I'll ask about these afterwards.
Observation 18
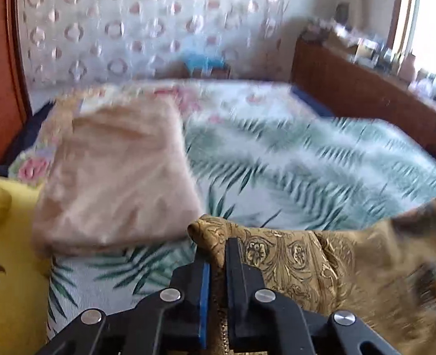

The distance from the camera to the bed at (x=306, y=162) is 33.6 cm.
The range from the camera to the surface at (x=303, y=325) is 6.0 cm.
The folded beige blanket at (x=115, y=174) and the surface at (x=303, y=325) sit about 22.7 cm from each other.
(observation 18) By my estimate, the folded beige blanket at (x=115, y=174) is 24.4 cm from the camera.
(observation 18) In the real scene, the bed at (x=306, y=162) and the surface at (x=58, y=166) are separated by 31.5 cm, point to point.
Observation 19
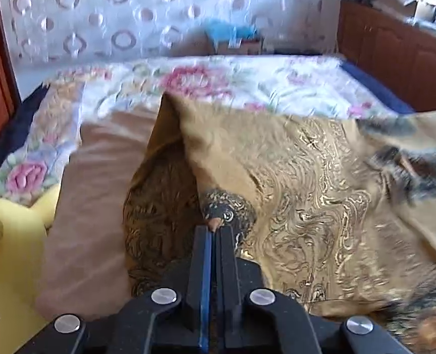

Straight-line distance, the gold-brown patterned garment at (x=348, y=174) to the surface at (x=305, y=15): 194.6 cm.
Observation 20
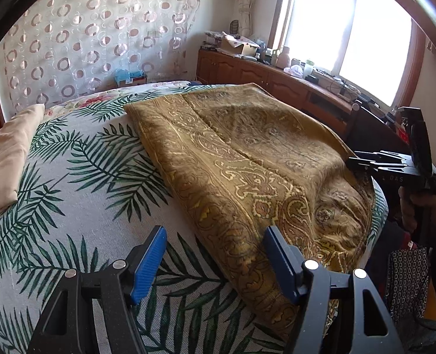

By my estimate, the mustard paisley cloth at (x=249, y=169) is 15.9 cm from the camera.
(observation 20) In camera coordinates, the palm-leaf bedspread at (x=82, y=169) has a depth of 15.8 cm.
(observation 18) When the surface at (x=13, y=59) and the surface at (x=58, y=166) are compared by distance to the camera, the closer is the surface at (x=58, y=166).
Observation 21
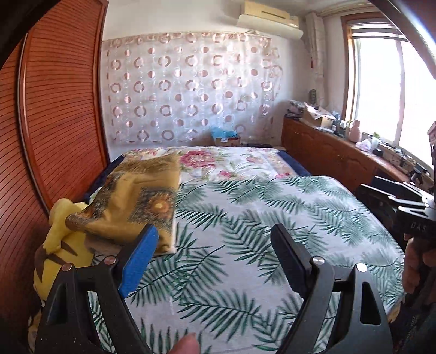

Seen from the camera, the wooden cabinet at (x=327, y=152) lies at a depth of 133.3 cm.
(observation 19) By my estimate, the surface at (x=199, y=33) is 179.9 cm from the camera.
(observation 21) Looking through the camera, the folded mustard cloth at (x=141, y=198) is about 28.5 cm away.
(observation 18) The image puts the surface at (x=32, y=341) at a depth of 22.7 cm.
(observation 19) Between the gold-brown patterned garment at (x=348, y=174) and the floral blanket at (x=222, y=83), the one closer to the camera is the gold-brown patterned garment.
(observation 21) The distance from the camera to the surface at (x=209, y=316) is 16.3 cm.
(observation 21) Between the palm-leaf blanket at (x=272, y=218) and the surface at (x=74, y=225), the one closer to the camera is the surface at (x=74, y=225).
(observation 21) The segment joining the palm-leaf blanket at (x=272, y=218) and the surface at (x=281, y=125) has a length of 205.6 cm.
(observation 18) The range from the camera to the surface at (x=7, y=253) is 29.0 cm.
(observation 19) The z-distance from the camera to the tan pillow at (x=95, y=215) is 23.7 cm.
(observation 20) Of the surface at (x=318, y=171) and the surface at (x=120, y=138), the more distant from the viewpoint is the surface at (x=120, y=138).
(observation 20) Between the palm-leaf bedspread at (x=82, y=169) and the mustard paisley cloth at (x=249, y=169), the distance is 17.5 cm.
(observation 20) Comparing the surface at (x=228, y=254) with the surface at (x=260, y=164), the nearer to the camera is the surface at (x=228, y=254).
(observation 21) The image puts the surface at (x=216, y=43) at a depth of 142.9 cm.
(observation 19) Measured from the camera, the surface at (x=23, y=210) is 41.3 cm away.
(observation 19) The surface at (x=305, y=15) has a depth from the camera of 183.1 cm.
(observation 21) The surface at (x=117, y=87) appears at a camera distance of 151.4 cm.
